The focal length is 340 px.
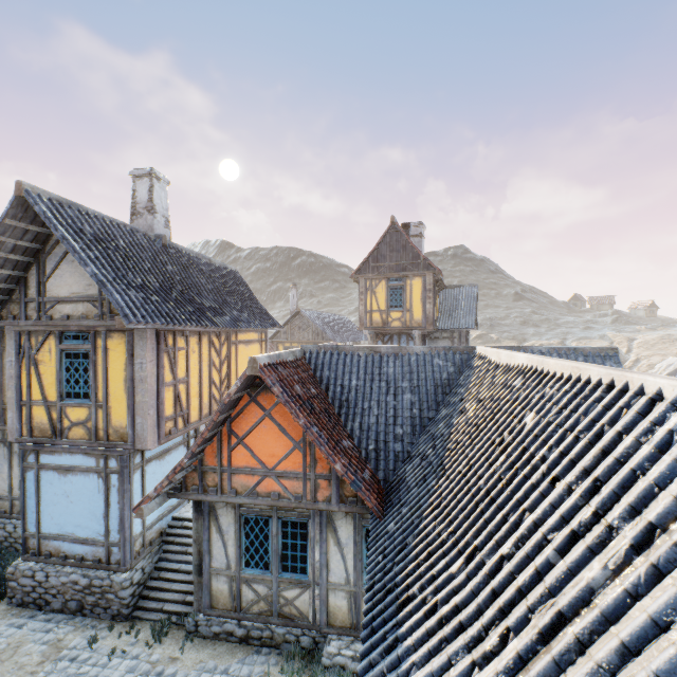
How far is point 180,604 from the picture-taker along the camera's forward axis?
8.26 metres

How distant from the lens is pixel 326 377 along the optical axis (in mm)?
8633

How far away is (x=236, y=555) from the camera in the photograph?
298 inches

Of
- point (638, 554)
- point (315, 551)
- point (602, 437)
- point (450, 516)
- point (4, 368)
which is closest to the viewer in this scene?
point (638, 554)

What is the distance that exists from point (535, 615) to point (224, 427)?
598cm

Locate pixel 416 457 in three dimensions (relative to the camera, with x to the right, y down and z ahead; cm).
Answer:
(154, 235, 670)

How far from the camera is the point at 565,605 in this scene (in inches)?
84.5

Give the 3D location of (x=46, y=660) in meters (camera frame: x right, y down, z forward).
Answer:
(-6.10, 6.72, 7.06)

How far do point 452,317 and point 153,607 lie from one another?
19.9 m

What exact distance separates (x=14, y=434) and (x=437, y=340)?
791 inches

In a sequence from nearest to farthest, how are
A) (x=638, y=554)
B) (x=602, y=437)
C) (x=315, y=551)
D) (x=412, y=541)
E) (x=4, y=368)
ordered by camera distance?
(x=638, y=554) → (x=602, y=437) → (x=412, y=541) → (x=315, y=551) → (x=4, y=368)

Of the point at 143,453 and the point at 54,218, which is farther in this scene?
the point at 143,453

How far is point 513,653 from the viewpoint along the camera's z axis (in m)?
2.22

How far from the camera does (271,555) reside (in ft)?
24.5

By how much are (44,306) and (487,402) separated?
1036 centimetres

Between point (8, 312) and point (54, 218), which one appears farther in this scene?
point (8, 312)

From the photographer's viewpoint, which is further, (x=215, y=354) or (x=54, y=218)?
(x=215, y=354)

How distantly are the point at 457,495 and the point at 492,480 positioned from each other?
73cm

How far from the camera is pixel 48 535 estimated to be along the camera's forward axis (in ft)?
28.0

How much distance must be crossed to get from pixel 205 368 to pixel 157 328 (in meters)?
3.04

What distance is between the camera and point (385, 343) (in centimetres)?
2077

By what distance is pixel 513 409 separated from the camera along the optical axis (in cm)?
464

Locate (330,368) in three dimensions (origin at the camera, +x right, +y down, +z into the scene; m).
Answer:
(-0.21, 0.79, 8.83)
